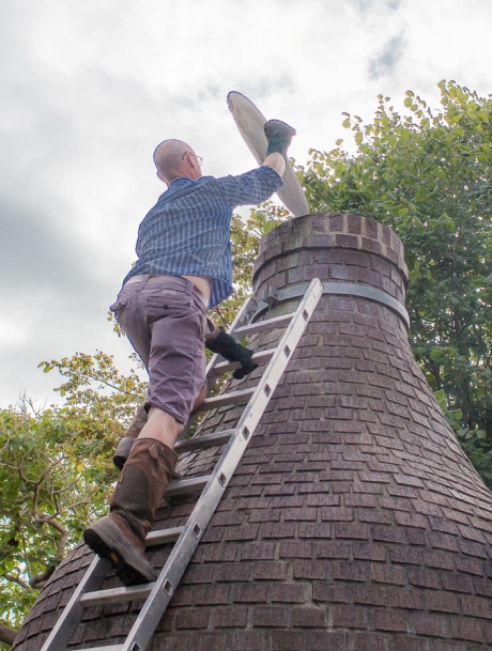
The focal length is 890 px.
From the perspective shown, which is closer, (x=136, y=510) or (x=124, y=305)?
(x=136, y=510)

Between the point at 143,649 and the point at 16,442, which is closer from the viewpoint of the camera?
the point at 143,649

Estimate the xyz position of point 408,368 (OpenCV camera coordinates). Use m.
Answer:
(1.03, 0.27, 5.68)

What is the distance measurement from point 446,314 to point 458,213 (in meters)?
1.48

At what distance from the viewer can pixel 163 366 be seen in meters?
4.26

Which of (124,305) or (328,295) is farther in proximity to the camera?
(328,295)

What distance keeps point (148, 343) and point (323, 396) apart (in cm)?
109

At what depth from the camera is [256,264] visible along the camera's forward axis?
21.8ft

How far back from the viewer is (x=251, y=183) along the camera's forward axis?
5.10 metres

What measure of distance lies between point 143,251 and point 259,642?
2101mm

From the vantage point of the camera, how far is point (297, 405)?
5.02 meters

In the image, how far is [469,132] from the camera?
14391mm

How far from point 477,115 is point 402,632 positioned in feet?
38.2

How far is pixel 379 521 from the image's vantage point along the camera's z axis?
4.16m

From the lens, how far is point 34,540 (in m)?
12.0

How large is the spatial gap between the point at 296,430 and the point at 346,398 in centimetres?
41

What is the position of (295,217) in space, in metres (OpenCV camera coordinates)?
(0.36, -0.78, 6.40)

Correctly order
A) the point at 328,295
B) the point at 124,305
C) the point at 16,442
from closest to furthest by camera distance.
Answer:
the point at 124,305, the point at 328,295, the point at 16,442

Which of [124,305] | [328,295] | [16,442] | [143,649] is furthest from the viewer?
[16,442]

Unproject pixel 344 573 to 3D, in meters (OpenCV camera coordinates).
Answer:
(0.43, 1.07, 3.93)

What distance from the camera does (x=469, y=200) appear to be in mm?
12780

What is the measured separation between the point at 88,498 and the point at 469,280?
19.5 ft

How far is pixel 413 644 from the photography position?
148 inches
